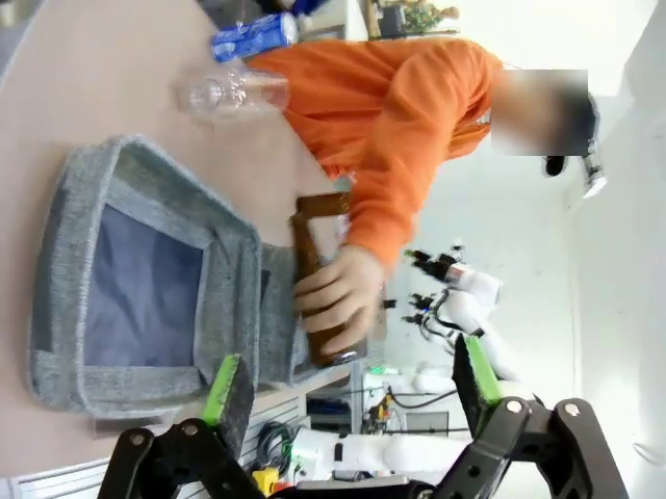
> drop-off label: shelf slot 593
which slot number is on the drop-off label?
The drop-off label says slot 593.
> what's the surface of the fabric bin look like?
It has a mottled, heathered grey woven look.
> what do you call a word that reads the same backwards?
A palindrome.
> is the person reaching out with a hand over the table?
Yes, they are.
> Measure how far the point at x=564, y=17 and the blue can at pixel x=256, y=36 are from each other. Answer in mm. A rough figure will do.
2899 millimeters
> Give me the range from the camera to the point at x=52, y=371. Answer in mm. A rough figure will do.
224 millimeters
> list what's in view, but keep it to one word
Bin, bottles, can, person, gripper, robots, cables, table.
